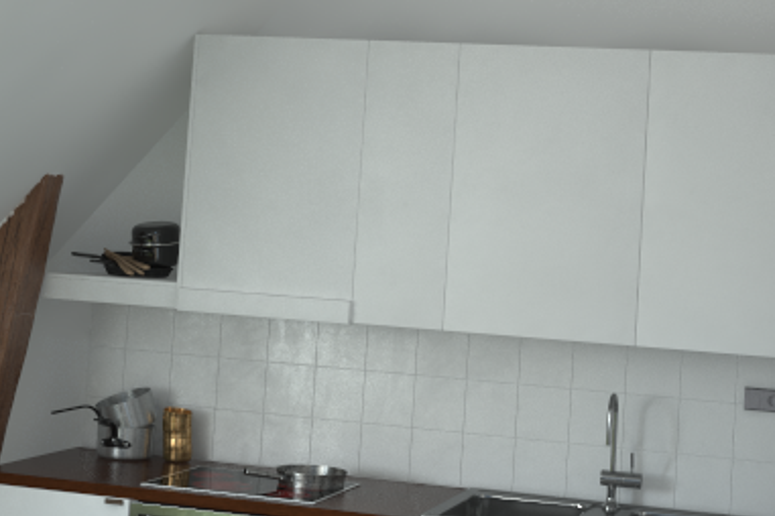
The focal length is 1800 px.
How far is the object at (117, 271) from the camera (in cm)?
617.7
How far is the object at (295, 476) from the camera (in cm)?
583.9
